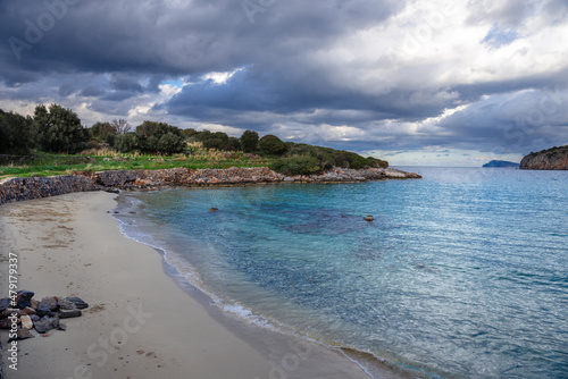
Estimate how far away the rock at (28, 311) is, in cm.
597.3
